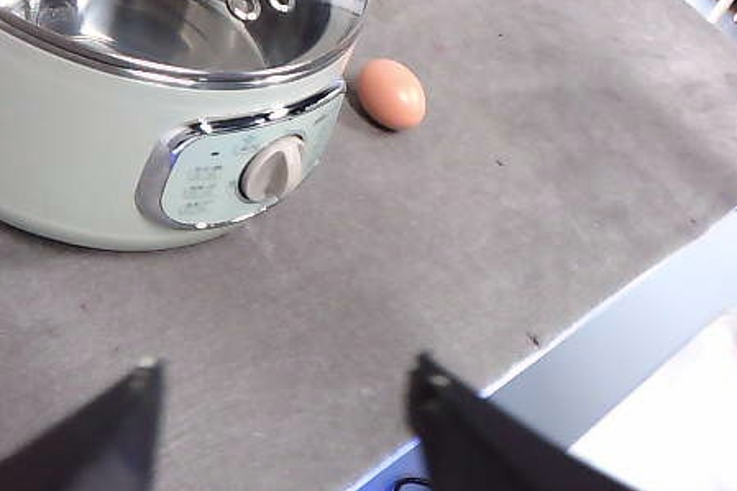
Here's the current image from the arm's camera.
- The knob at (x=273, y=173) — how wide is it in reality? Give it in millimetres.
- 36 mm.
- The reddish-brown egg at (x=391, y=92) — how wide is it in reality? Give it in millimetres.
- 49 mm.
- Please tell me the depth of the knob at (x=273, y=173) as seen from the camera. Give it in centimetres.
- 35.5 cm.
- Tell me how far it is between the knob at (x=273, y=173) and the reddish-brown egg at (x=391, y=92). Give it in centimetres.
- 21.1 cm.
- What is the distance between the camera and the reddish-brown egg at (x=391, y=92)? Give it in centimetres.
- 53.6 cm.
